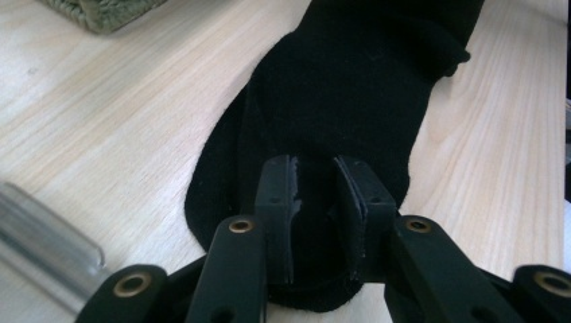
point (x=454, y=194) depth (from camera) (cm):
13.5
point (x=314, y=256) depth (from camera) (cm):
8.8
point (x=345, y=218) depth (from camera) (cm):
8.5
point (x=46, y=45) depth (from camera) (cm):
12.4
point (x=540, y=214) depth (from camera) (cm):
14.1
